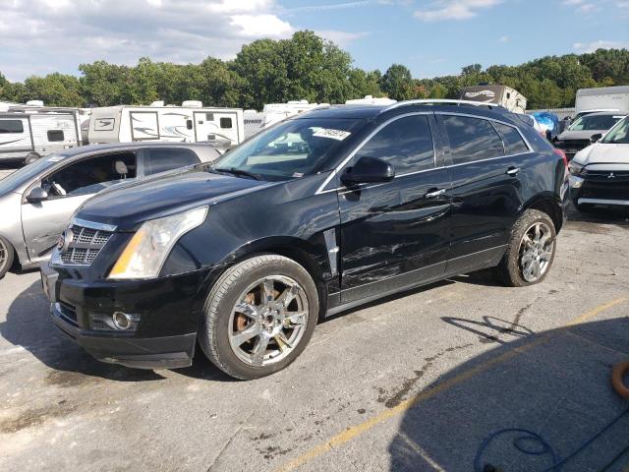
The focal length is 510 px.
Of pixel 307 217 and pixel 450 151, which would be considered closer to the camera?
pixel 307 217

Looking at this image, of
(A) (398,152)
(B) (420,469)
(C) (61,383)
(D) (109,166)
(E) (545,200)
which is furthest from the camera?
(D) (109,166)

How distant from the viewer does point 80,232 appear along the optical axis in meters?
3.34

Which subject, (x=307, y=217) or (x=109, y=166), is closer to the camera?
(x=307, y=217)

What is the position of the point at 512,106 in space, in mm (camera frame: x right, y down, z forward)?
(11367, -7418, 29250)

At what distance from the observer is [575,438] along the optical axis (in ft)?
8.79

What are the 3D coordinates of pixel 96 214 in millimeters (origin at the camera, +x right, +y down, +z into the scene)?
(-1420, -138, 3324)

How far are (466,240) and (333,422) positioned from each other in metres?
2.18

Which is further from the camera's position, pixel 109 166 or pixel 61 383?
pixel 109 166

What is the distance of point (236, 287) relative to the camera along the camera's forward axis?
10.2ft

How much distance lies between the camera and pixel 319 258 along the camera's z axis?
11.5 ft

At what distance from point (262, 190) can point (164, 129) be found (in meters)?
20.2

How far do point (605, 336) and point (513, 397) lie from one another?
4.41ft

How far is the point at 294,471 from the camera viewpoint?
8.11ft

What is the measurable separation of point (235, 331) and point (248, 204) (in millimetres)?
816

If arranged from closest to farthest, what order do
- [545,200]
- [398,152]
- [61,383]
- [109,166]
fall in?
[61,383] → [398,152] → [545,200] → [109,166]

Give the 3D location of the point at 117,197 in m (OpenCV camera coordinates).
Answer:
(-1.40, -0.27, 3.61)

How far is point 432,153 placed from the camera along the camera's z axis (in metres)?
4.16

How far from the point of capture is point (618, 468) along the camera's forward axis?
8.02ft

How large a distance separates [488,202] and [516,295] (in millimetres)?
1009

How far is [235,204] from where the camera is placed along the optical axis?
3.25 metres

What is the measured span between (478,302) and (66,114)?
79.7 ft

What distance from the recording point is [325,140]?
12.8 feet
